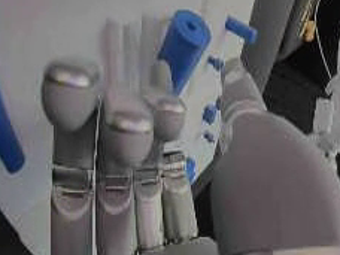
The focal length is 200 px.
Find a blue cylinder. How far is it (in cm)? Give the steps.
Pixel: (181, 48)
Endpoints: (163, 41), (200, 60)
Size in pixels = √((200 - 163)² + (60 - 41)²) = 42 px
True size ≈ 3.3 cm
Depth = focal length × true size / size in pixels = 200 × 3.3 / 42 = 15.7 cm
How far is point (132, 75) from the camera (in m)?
0.165
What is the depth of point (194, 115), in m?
0.299
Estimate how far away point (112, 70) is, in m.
0.146
